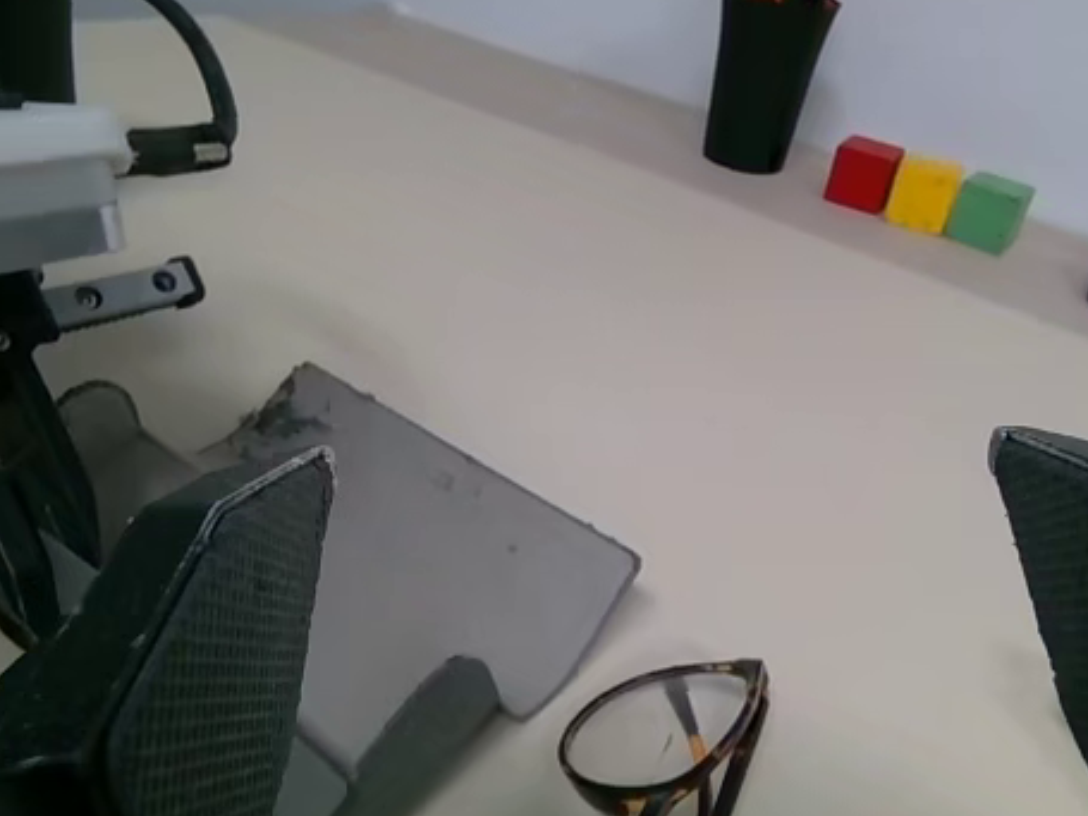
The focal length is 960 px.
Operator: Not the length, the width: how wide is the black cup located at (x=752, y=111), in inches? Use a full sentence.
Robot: A gripper closing on the black cup located at (x=752, y=111) needs an opening of about 2.6 in.
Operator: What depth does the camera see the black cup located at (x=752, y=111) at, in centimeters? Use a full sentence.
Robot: Along the camera's viewing axis, the black cup located at (x=752, y=111) is 66.9 cm out.
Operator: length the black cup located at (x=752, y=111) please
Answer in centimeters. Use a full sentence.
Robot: The longest measurement of the black cup located at (x=752, y=111) is around 11.5 cm.
